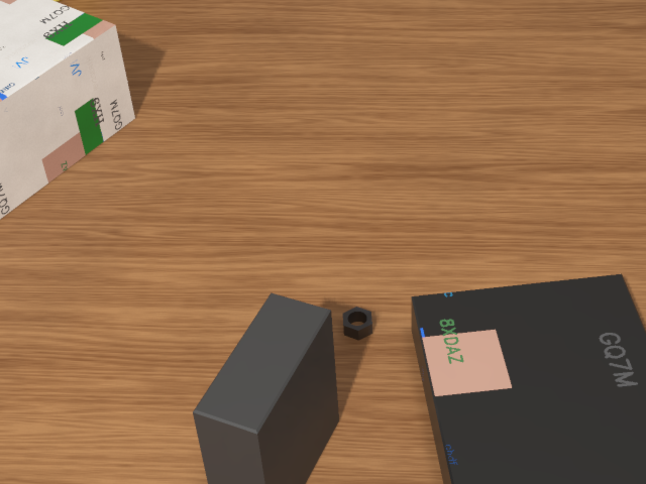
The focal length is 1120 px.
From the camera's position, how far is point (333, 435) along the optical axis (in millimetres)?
461

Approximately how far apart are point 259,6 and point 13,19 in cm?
17.2

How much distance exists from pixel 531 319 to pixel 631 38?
26.0 centimetres

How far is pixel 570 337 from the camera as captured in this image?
46.2 cm

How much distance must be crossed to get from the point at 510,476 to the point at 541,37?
0.332m

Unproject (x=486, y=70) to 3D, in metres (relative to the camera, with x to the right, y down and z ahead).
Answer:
(0.094, -0.099, 0.644)

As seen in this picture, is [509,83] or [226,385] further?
[509,83]

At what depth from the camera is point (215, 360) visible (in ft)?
1.620

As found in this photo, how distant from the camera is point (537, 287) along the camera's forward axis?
48.4 centimetres

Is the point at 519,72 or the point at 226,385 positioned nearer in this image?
the point at 226,385

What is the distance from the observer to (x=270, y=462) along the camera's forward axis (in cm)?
39.8

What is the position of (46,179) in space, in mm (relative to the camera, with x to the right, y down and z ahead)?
(-145, -33, 588)

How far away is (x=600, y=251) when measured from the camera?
0.531 metres

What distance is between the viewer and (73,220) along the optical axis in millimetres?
568

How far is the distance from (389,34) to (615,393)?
0.310m

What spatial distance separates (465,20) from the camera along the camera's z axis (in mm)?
684
